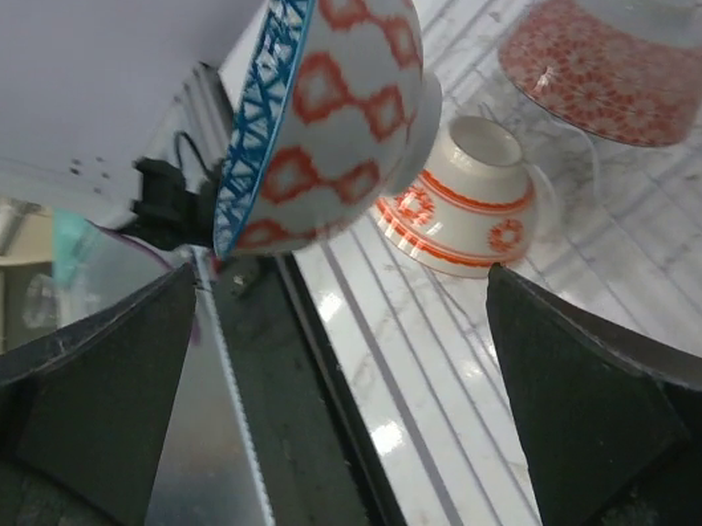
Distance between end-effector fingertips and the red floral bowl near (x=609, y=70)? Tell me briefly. Approximately 0.18 m.
